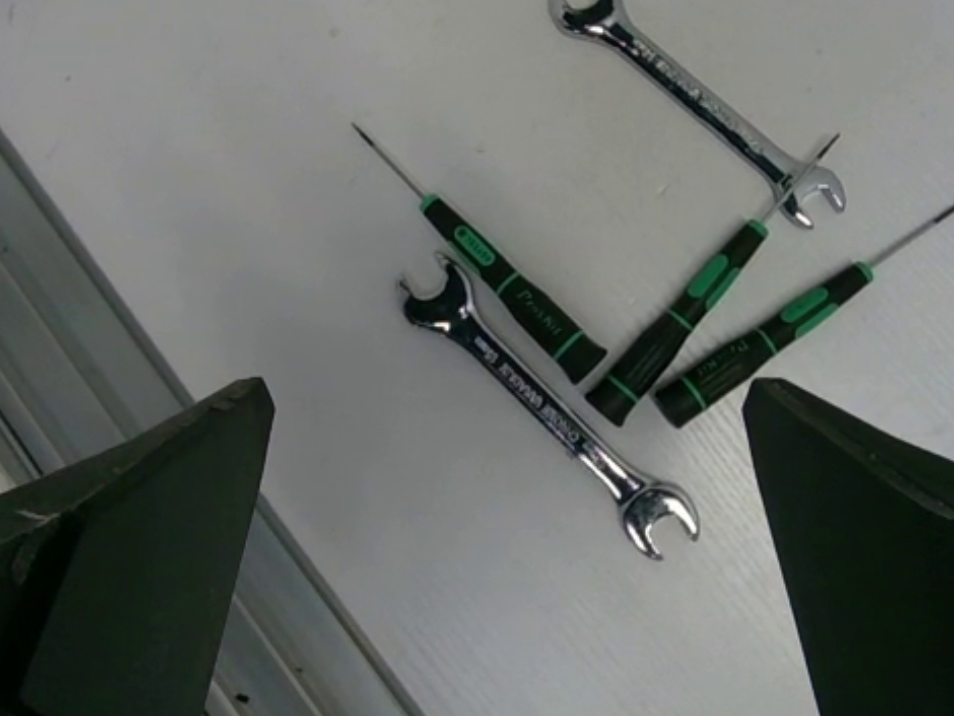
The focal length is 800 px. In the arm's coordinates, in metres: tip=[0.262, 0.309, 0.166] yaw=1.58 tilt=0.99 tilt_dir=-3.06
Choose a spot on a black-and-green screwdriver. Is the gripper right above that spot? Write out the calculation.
Black-and-green screwdriver: at (534, 309)
Going straight down, the gripper lands at: (556, 394)
Offset right in the picture: about -0.008 m
Offset up in the picture: about 0.034 m
Picture right, in the arm's axes = (cos(yaw), sin(yaw)) = (cos(1.58), sin(1.58)) = (-0.009, 1.000)
Picture up, in the arm's axes = (-sin(yaw), cos(yaw)) = (-1.000, -0.009)
Move = offset right * picture right + offset up * picture up = -0.008 * (-0.009, 1.000) + 0.034 * (-1.000, -0.009) = (-0.034, -0.008) m
New position = tip + move = (0.262, 0.309) + (-0.034, -0.008) = (0.228, 0.301) m
Distance to move = sqrt((-0.034)^2 + (-0.008)^2) = 0.035 m
Lined up (within 0.02 m)? 0.035 >= 0.02, so no
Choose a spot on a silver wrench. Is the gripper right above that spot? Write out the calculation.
Silver wrench: at (445, 313)
Going straight down, the gripper lands at: (556, 394)
Offset right in the picture: about -0.046 m
Offset up in the picture: about 0.033 m
Picture right, in the arm's axes = (cos(yaw), sin(yaw)) = (cos(1.58), sin(1.58)) = (-0.009, 1.000)
Picture up, in the arm's axes = (-sin(yaw), cos(yaw)) = (-1.000, -0.009)
Move = offset right * picture right + offset up * picture up = -0.046 * (-0.009, 1.000) + 0.033 * (-1.000, -0.009) = (-0.033, -0.046) m
New position = tip + move = (0.262, 0.309) + (-0.033, -0.046) = (0.229, 0.263) m
Distance to move = sqrt((-0.033)^2 + (-0.046)^2) = 0.057 m
Lined up (within 0.02 m)? 0.057 >= 0.02, so no
